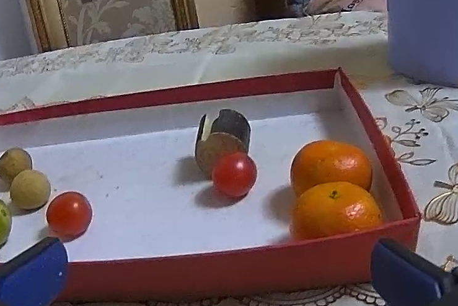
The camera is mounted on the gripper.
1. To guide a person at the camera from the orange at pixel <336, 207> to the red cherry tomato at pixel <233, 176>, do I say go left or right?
Left.
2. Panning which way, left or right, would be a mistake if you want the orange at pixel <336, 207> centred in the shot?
Left.
